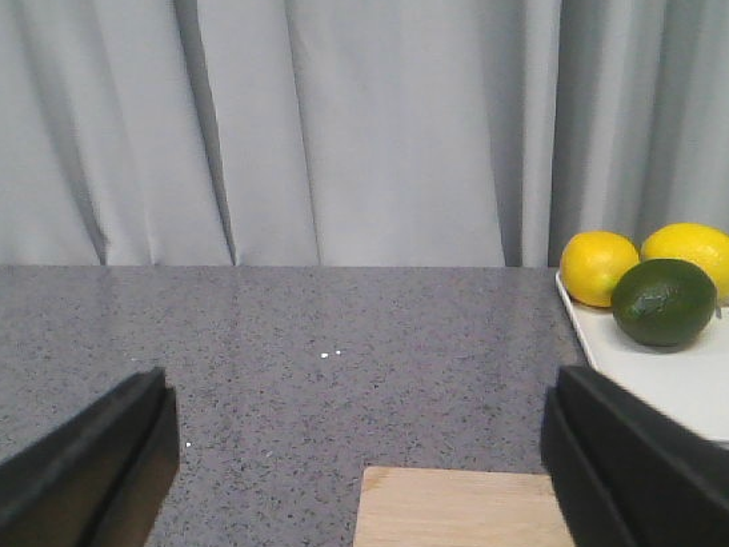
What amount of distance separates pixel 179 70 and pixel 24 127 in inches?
6.49

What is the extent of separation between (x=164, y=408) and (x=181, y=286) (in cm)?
54.9

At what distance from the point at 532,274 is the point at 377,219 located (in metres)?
0.162

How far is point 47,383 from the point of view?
481mm

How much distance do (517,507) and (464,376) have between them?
148mm

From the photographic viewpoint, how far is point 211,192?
64.7cm

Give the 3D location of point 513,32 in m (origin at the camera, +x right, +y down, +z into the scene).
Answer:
(0.135, -0.218, 0.591)

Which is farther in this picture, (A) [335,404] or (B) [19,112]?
(B) [19,112]

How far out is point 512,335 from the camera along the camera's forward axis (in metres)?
0.536

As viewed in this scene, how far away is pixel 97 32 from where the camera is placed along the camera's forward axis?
1.927ft

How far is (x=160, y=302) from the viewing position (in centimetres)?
60.2

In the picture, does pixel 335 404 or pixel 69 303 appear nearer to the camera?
pixel 335 404

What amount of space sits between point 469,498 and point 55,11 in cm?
53.8

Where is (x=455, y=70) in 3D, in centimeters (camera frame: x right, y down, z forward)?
(8.2, -18.5, 59.2)

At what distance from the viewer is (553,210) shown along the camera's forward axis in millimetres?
673

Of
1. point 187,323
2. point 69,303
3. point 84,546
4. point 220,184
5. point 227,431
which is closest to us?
point 84,546

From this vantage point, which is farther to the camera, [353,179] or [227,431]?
[353,179]

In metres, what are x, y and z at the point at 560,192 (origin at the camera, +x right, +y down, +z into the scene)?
(0.199, -0.082, 0.667)

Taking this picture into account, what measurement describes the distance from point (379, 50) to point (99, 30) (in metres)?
0.253

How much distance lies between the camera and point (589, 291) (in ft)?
1.814

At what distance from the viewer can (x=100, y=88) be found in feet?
1.995

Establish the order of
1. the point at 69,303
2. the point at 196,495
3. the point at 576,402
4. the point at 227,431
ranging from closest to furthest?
the point at 576,402
the point at 196,495
the point at 227,431
the point at 69,303

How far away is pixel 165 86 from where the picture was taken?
1.971ft
